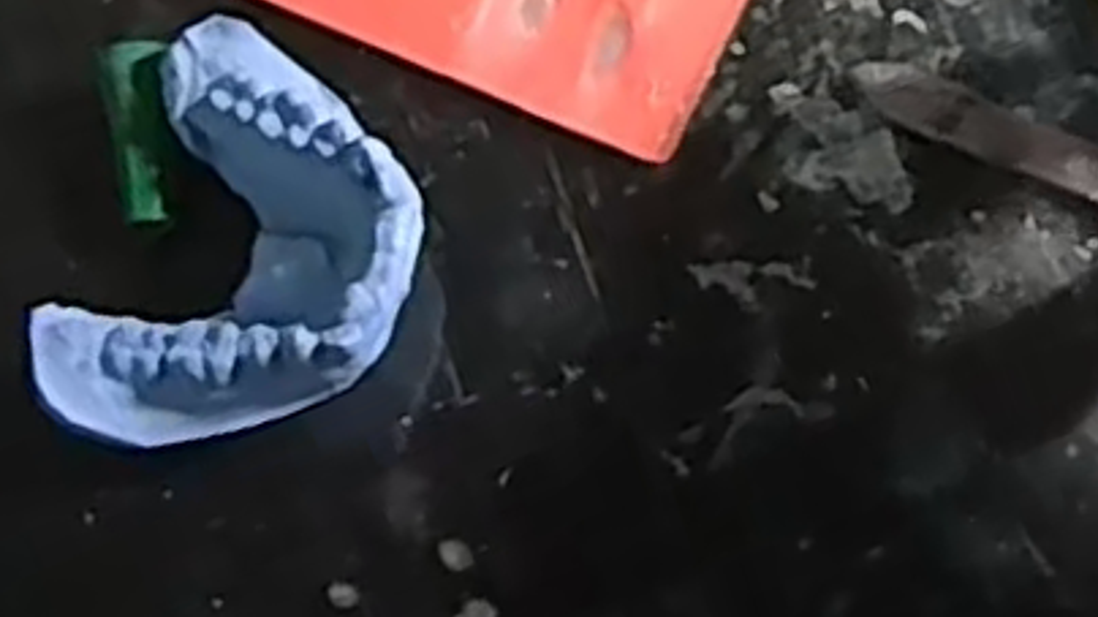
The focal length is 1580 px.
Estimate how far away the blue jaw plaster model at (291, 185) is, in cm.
27.2
